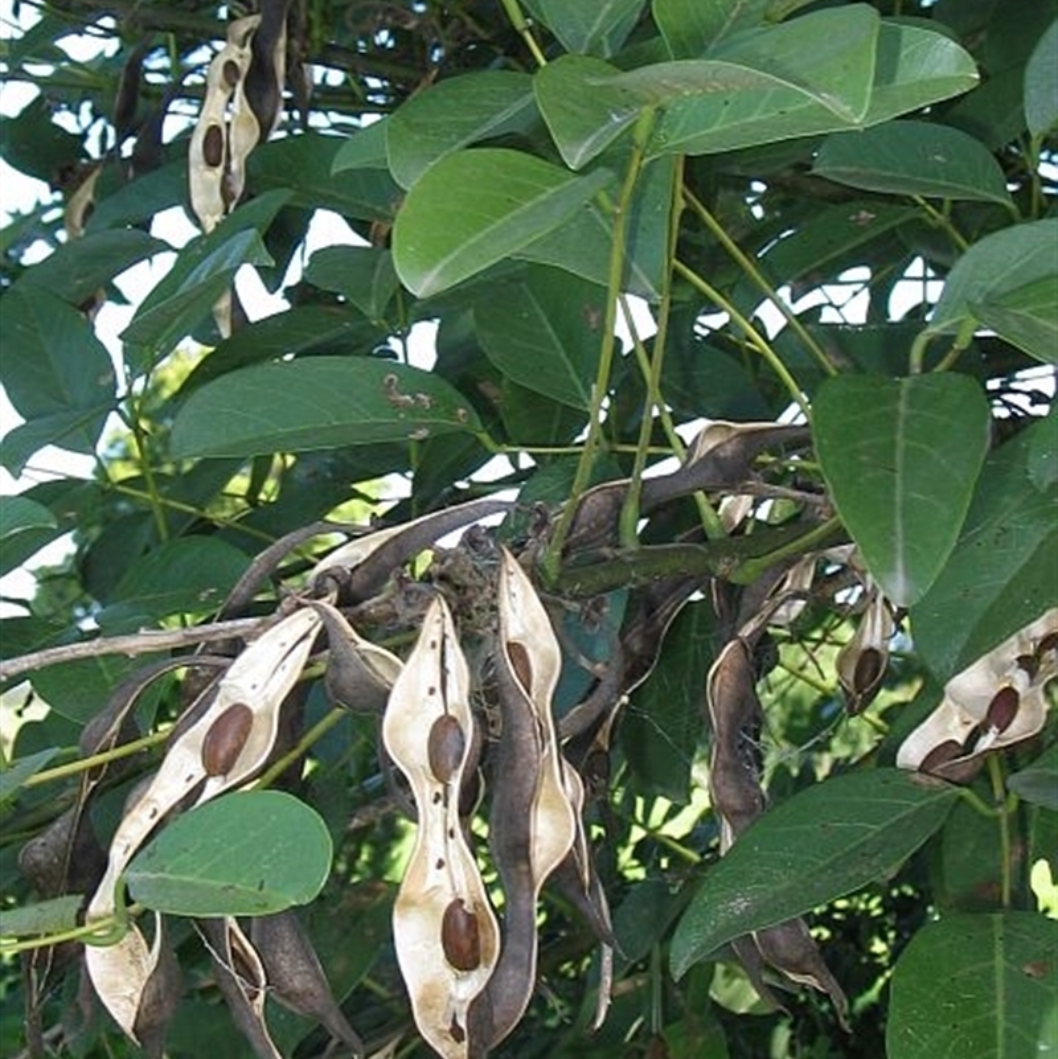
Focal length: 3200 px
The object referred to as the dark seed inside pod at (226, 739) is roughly 1.5 cm long.
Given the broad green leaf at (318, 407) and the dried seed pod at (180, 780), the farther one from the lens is the broad green leaf.
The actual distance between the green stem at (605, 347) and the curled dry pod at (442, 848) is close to 10.4 cm.
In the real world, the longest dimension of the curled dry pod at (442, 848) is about 8.2 cm.
